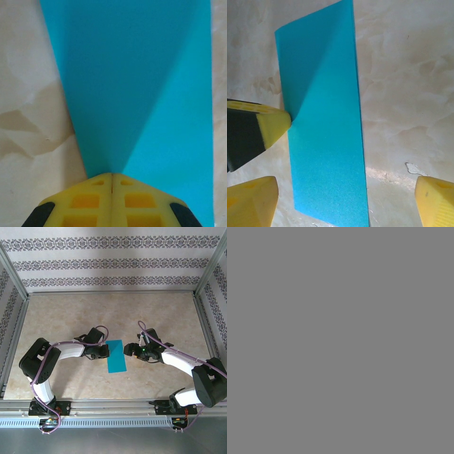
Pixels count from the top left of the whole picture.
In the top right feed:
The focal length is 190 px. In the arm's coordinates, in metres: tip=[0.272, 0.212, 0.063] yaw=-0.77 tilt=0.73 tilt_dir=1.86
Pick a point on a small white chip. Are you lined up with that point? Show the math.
Small white chip: at (413, 167)
Spot straight below the gripper: (392, 156)
Error right in the picture ≈ 0.015 m
Error up in the picture ≈ -0.004 m
Picture right, in the arm's axes = (cos(yaw), sin(yaw)) = (cos(-0.77), sin(-0.77)) = (0.718, -0.696)
Picture up, in the arm's axes = (-sin(yaw), cos(yaw)) = (0.696, 0.718)
Move = error right × picture right + error up × picture up = 0.015 × (0.718, -0.696) + (-0.004) × (0.696, 0.718) = (0.008, -0.013) m
Target = tip + move = (0.272, 0.212) + (0.008, -0.013) = (0.280, 0.199) m
Distance to move = √(0.008² + (-0.013)²) = 0.015 m
Lined up (within 0.02 m)? 0.015 < 0.02, so yes
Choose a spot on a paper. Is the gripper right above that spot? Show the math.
Paper: at (327, 142)
Spot straight below the gripper: (392, 156)
Error right in the picture ≈ -0.063 m
Error up in the picture ≈ 0.002 m
Picture right, in the arm's axes = (cos(yaw), sin(yaw)) = (cos(-0.77), sin(-0.77)) = (0.718, -0.696)
Picture up, in the arm's axes = (-sin(yaw), cos(yaw)) = (0.696, 0.718)
Move = error right × picture right + error up × picture up = -0.063 × (0.718, -0.696) + 0.002 × (0.696, 0.718) = (-0.044, 0.045) m
Target = tip + move = (0.272, 0.212) + (-0.044, 0.045) = (0.228, 0.257) m
Distance to move = √((-0.044)² + 0.045²) = 0.063 m
Lined up (within 0.02 m)? 0.063 ≥ 0.02, so no
